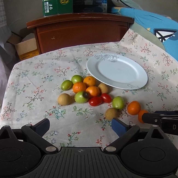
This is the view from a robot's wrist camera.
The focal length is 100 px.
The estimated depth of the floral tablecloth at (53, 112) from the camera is 21.5 cm.
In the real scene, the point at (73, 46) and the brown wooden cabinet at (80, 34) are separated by 6.6 cm, point to point.
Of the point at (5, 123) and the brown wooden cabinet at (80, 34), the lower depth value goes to the point at (5, 123).
